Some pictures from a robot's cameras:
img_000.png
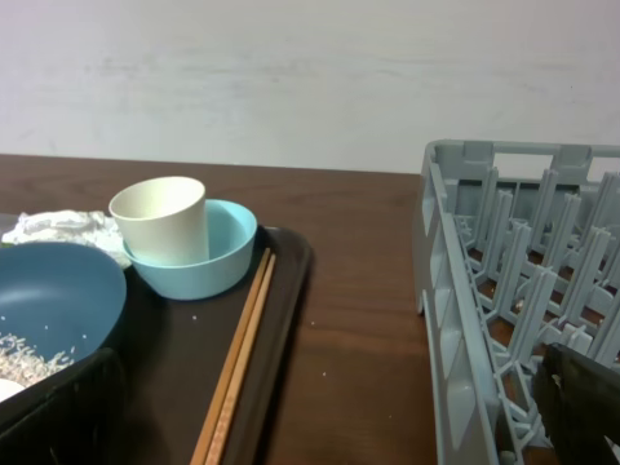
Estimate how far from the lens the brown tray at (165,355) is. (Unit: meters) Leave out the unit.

0.318

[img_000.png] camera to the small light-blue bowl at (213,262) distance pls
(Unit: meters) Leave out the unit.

0.352

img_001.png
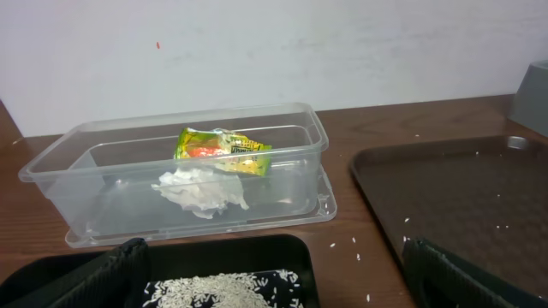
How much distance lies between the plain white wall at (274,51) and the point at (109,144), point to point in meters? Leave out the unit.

0.347

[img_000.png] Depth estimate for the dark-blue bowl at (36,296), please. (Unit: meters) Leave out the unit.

0.357

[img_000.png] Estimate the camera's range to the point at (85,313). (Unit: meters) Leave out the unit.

0.344

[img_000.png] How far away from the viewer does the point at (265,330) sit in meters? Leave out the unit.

0.338

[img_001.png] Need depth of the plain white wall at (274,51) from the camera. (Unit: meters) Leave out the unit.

0.560

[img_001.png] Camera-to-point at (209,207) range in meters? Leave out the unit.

0.313

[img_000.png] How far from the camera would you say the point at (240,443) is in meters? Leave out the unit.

0.257

